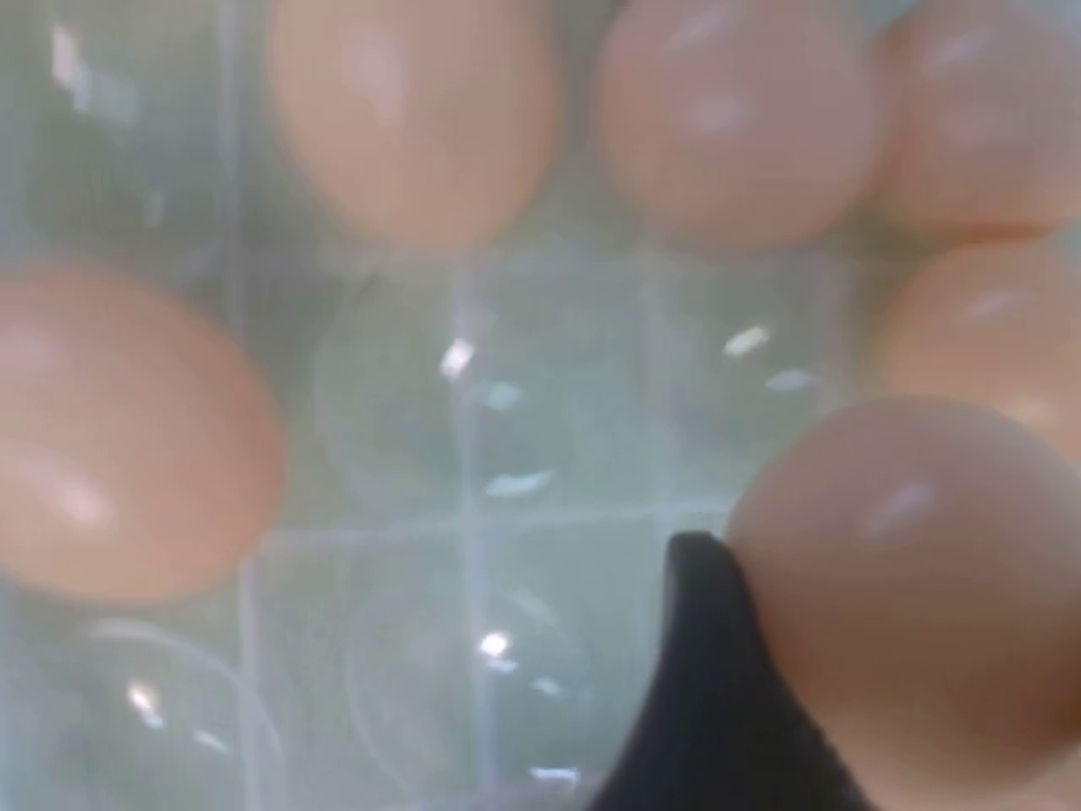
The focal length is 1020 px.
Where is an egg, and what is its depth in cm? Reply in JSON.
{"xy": [144, 457], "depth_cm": 14.3}
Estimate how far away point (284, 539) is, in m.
0.181
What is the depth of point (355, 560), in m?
0.185
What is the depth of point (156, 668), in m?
0.172
